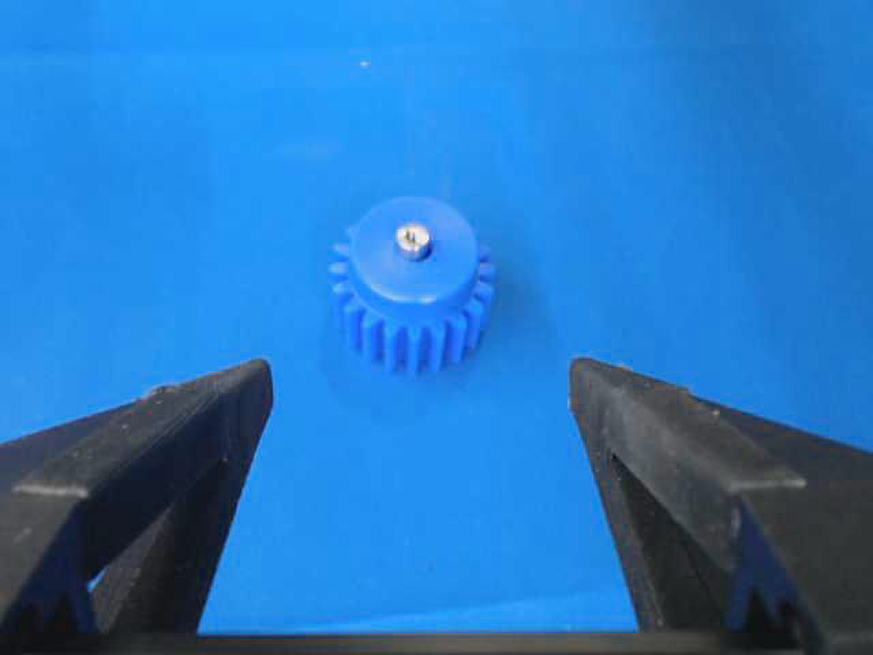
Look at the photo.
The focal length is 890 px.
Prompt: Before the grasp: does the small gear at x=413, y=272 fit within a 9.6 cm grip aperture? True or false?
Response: True

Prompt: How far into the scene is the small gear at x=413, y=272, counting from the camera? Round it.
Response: In camera coordinates, the small gear at x=413, y=272 has a depth of 33 cm.

